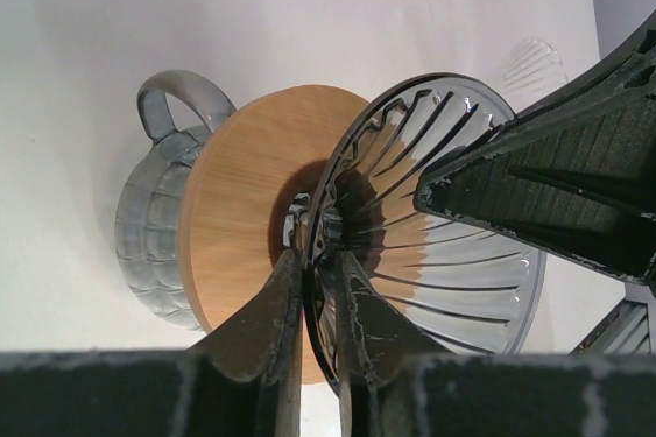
Q1. Distance between end-effector fingertips and the round wooden plate at (267, 152), in millimeters? No need to be exact.
A1. approx. 58mm

